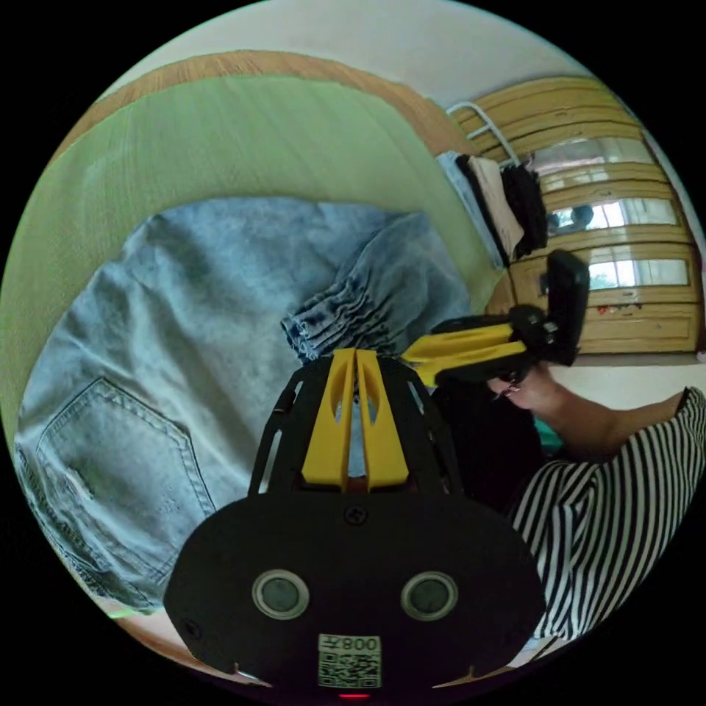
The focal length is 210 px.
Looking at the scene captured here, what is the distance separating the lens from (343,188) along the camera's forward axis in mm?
289

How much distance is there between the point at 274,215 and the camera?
8.42 inches

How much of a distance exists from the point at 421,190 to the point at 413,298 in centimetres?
35.7

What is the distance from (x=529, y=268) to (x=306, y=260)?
175.0cm

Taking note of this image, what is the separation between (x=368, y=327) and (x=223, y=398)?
0.198 meters

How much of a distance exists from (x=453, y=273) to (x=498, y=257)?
40.5cm

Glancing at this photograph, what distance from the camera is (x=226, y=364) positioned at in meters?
0.209

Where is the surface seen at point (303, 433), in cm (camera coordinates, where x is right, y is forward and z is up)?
(-2.1, 7.6, -2.8)

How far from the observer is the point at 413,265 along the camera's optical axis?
0.341 metres

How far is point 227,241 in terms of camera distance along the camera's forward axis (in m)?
0.190

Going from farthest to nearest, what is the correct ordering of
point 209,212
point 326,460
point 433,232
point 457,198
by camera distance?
point 457,198
point 433,232
point 209,212
point 326,460

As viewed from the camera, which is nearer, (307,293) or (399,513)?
(399,513)

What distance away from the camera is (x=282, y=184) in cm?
23.0

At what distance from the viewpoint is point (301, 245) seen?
24.7cm

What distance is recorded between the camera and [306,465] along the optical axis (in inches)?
2.59

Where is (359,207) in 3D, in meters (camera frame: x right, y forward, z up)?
(0.004, 0.294, 0.259)

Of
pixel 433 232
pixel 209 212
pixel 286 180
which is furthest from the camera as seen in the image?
pixel 433 232

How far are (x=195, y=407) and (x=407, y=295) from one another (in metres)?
0.333

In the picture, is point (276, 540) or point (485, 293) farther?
point (485, 293)

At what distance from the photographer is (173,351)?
0.546 ft

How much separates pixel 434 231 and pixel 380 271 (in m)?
0.210

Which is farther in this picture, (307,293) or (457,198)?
(457,198)

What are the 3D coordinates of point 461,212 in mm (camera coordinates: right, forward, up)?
(344, 528, 488)
